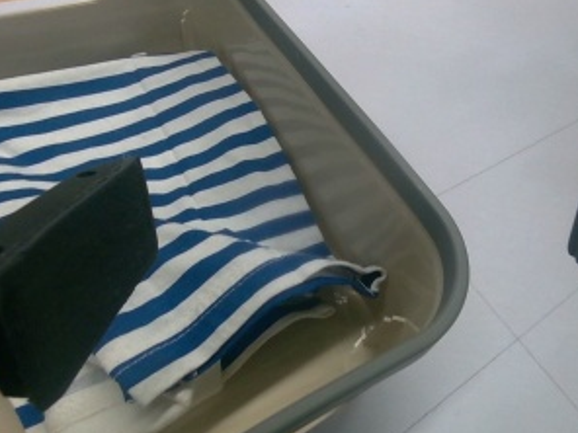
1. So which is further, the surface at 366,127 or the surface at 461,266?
The surface at 366,127.
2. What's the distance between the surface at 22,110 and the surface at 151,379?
180 mm.
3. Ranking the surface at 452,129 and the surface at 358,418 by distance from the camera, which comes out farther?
The surface at 452,129.
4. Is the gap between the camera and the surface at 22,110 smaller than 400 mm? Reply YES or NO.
YES.
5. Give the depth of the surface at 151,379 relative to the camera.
147 mm.
